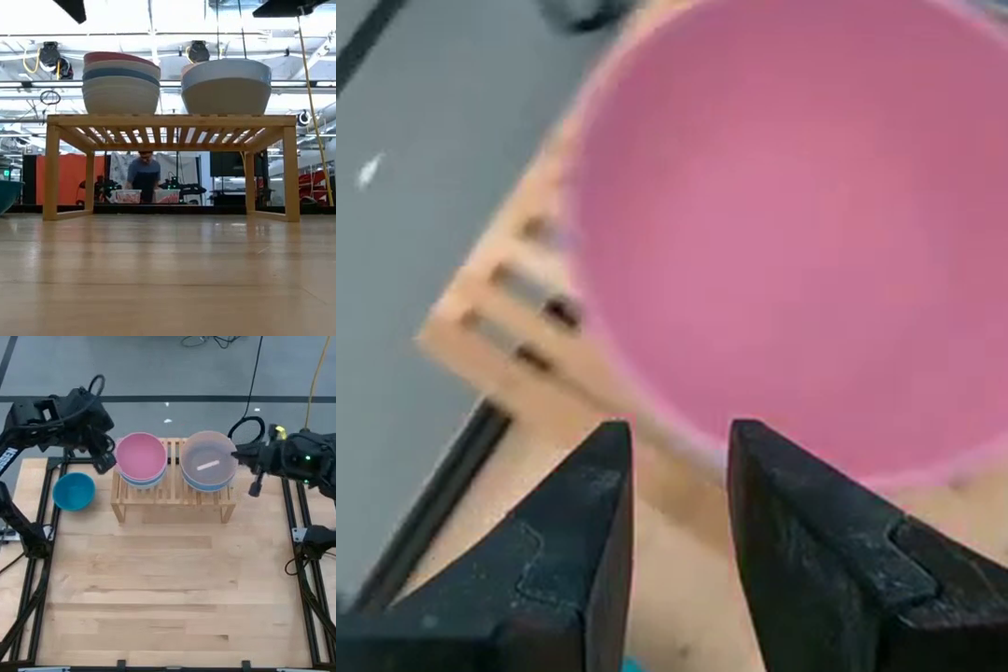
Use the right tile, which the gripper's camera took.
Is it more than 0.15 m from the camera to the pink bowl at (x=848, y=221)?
yes

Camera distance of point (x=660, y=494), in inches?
12.3 in

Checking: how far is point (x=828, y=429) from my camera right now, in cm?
20.0 cm

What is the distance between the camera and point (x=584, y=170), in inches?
7.8 in

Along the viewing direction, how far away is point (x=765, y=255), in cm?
23.6 cm

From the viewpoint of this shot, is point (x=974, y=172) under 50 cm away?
yes

